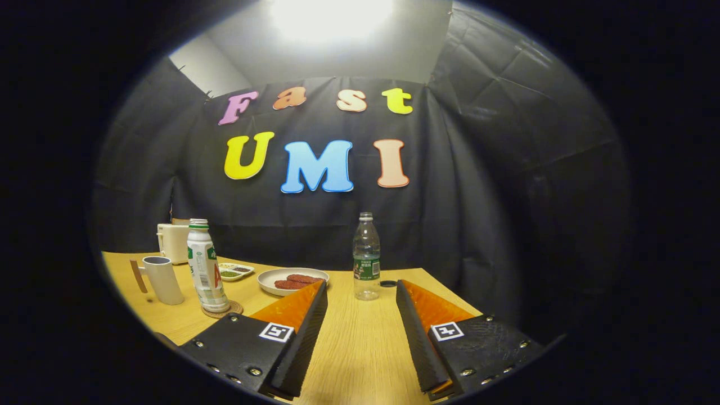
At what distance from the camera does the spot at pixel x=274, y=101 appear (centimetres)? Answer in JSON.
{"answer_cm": 94.8}
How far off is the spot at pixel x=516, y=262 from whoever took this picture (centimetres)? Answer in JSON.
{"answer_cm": 42.3}
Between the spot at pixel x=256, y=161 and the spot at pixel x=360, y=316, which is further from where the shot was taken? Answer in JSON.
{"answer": "spot at pixel x=256, y=161"}
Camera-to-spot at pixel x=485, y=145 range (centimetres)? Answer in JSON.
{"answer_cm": 56.5}
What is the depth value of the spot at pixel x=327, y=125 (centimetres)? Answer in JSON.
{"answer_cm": 94.2}
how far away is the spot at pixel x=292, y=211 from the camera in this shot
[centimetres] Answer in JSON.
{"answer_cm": 85.0}
